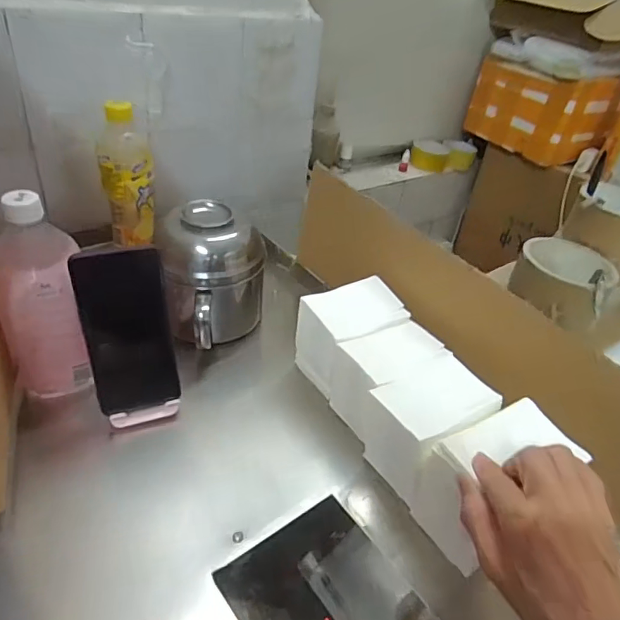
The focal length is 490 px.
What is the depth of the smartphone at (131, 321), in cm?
46.6
